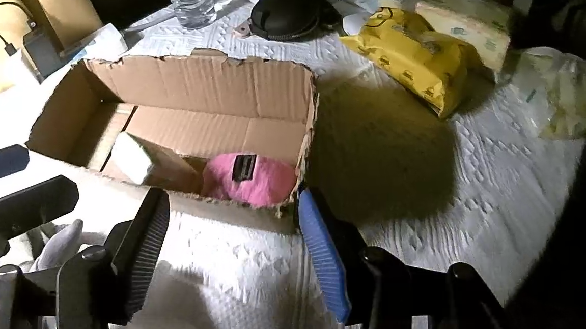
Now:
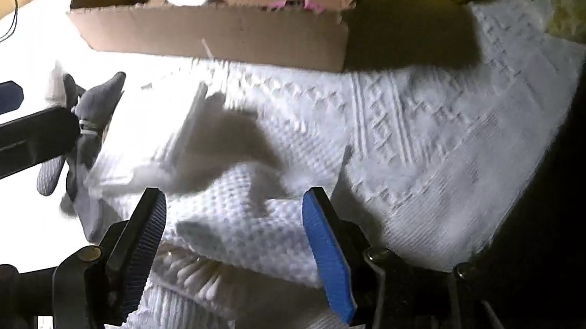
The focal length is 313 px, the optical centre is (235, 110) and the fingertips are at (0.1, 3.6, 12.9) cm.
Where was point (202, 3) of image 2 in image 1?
[141, 180]
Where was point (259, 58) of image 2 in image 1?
[209, 216]
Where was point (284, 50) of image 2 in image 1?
[232, 217]
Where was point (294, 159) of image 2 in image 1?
out of view
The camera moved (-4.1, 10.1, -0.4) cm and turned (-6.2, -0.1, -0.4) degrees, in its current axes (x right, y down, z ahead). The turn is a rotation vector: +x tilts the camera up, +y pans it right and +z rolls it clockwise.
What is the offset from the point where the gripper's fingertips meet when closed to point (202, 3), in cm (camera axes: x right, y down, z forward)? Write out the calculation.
Match in image 1: (141, 180)
Lens distortion: small
With the camera's turn undone = (141, 180) rotated by (6.2, 0.1, 0.4) degrees = (143, 144)
Parallax in y = 144 - 3 = 141 px
Pixels from centre = 144 - 110 = 34 px
Depth = (focal length · move down - pixels from centre · move ahead) / parallax = (313 · 10.1 - 34 · (-0.4)) / 141 = (3161.3 - (-13.6)) / 141 = 3174.9 / 141 = 22.5 cm
Right of the camera ≈ -2.5 cm
Down from the camera ≈ -8.1 cm
Offset = (right, down, depth) - fingertips = (-2.5, -8.1, 22.5) - (0.1, 3.6, 12.9) = (-2.6, -11.7, 9.6) cm
Between the fingers? no
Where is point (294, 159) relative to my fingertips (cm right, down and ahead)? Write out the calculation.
Match in image 1: out of view, so can't triangulate
Depth by eye ≈ 19.8 cm
Right of the camera = (x - centre x) · depth / focal length = (294 - 235) · 19.8 / 313 = 3.7 cm
Down from the camera = (y - centre y) · depth / focal length = (159 - 110) · 19.8 / 313 = 3.1 cm
Offset = (right, down, depth) - fingertips = (3.7, 3.1, 19.8) - (0.1, 3.6, 12.9) = (3.6, -0.5, 6.9) cm
Between the fingers? no
